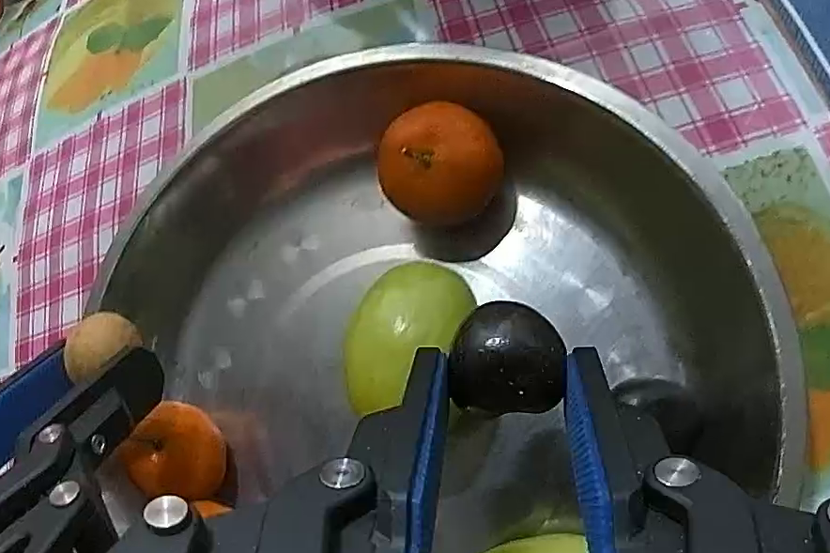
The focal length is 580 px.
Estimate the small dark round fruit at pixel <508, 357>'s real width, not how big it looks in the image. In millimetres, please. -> Around 25 mm
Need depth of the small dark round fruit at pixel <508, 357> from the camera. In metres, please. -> Around 0.116 m
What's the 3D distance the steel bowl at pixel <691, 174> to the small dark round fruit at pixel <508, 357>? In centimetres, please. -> Around 7.7 cm
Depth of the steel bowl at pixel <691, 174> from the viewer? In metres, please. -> Around 0.156 m
